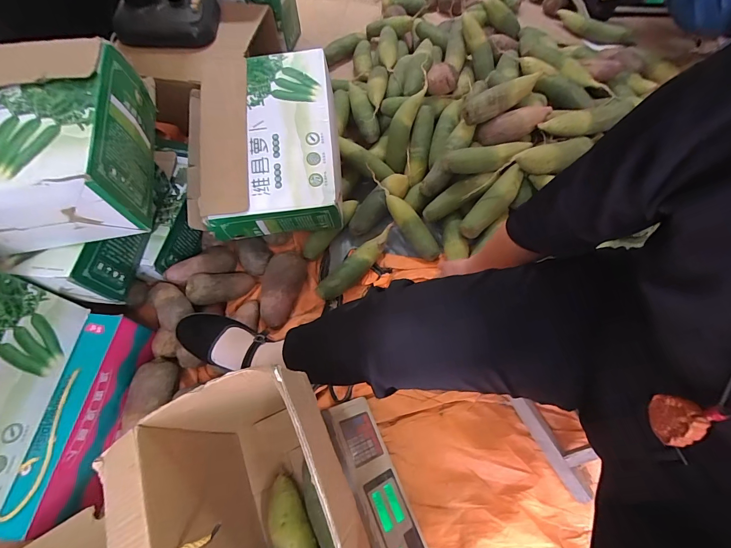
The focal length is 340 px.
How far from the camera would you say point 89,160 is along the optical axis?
426 mm

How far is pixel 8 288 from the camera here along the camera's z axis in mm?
494

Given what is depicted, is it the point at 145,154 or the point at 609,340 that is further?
the point at 145,154

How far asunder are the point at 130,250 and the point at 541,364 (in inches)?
27.28

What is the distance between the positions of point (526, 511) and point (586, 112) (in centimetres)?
80.6

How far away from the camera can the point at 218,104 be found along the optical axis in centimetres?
70.7

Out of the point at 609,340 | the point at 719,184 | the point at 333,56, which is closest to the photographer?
the point at 719,184

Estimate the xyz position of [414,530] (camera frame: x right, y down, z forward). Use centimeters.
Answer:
(8.1, 42.4, 56.0)

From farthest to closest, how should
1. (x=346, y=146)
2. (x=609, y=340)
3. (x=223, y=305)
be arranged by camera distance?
(x=346, y=146)
(x=223, y=305)
(x=609, y=340)

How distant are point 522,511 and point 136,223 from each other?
78.4 centimetres

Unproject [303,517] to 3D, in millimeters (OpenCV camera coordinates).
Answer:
(-87, 341, 474)

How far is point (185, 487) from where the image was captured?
1.171ft

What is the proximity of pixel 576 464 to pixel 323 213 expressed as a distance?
0.641 metres

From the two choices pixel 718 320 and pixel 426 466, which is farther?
pixel 426 466

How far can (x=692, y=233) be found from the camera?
206 mm

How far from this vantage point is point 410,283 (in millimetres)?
379

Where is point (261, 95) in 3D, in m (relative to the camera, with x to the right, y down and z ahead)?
(-0.211, -0.364, 0.688)

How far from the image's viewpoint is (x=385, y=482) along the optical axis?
586mm

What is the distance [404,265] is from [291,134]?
0.373 meters

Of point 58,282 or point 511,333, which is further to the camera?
point 58,282

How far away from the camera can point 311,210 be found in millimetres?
653

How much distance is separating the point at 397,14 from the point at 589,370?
122.2 centimetres

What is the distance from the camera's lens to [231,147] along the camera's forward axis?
2.263ft
